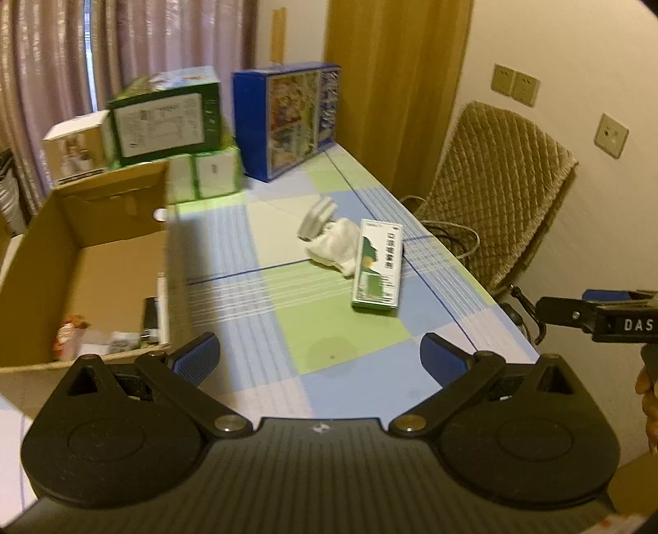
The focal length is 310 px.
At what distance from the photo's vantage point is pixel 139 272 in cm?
39.9

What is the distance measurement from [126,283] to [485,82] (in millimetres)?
1070

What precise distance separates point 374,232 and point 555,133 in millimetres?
668

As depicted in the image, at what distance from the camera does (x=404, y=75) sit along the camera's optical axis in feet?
2.533

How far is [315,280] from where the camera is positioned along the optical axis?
427 mm

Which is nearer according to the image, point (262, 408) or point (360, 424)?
point (360, 424)

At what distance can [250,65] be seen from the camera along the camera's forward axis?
1.264 meters

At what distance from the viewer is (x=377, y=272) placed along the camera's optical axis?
0.381 m

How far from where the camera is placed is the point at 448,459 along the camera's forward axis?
46 mm

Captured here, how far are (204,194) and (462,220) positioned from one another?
30.40 inches

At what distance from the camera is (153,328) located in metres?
0.314

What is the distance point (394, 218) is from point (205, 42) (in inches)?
51.53

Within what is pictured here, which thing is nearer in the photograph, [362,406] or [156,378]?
[156,378]

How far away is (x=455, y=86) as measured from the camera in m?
0.859

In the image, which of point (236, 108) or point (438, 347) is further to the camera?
point (236, 108)

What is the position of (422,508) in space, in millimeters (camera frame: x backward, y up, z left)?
(-36, -41, -17)

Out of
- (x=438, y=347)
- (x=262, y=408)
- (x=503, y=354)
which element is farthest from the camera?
(x=503, y=354)

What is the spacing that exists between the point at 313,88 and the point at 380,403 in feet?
2.008

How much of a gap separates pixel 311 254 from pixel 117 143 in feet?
1.278

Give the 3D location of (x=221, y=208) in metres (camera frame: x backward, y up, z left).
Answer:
(-0.537, 0.094, 0.183)

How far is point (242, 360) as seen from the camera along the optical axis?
1.065 ft

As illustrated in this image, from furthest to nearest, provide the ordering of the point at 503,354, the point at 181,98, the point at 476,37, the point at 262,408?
1. the point at 476,37
2. the point at 181,98
3. the point at 503,354
4. the point at 262,408

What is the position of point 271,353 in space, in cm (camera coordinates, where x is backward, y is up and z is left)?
(-33.4, -10.6, 5.6)
